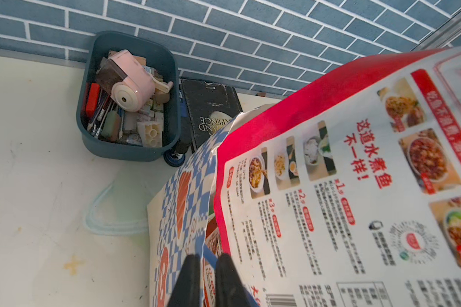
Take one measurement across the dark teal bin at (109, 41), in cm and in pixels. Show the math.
True span ≈ 24.0 cm
Opposite edges: (122, 159), (141, 38)
Apparent span = √((141 − 122)² + (159 − 38)²) = 122 px
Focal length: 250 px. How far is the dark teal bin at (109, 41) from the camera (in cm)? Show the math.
Depth = focal length × true span / apparent span = 250 × 24.0 / 122 = 49.2 cm
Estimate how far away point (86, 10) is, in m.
0.45
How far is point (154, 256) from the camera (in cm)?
33.7
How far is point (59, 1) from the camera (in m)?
0.42
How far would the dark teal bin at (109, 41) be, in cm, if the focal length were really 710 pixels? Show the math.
Depth = focal length × true span / apparent span = 710 × 24.0 / 122 = 139.7 cm
